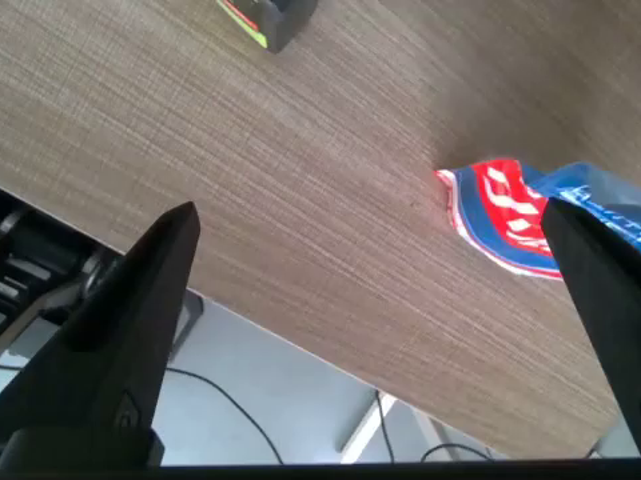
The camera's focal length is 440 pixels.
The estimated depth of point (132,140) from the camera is 256 mm.
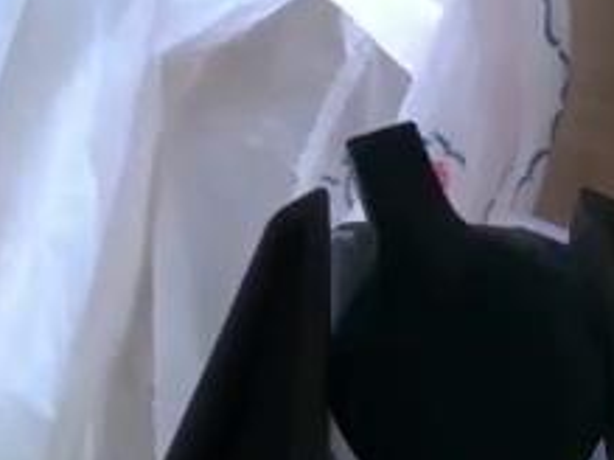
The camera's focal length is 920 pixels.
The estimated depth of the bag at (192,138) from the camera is 368 mm.
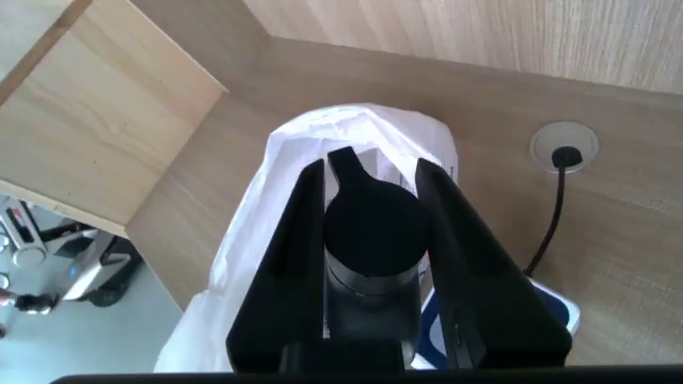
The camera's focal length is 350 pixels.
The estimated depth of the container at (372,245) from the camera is 98 mm.
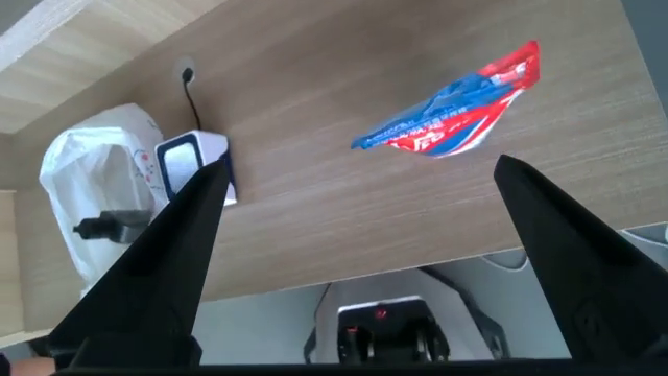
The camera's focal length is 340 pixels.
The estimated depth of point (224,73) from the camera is 557 mm.
